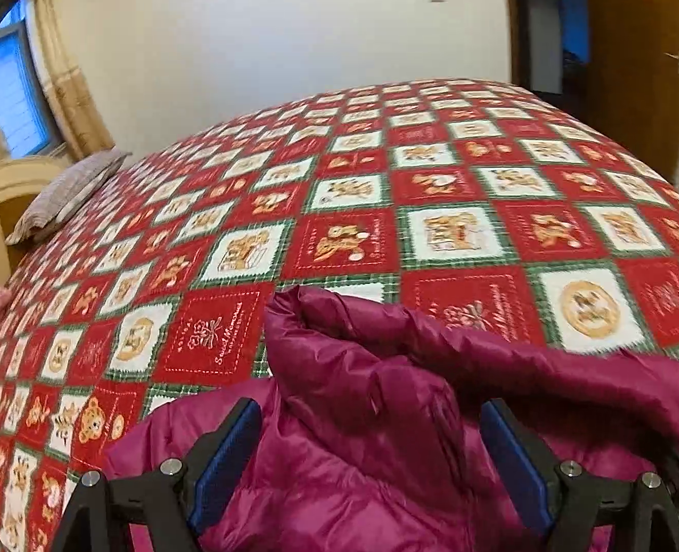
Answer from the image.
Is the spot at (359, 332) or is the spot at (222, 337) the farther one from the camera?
The spot at (222, 337).
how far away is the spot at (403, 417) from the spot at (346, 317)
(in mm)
54 millimeters.
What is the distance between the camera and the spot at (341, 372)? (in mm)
139 millimeters.
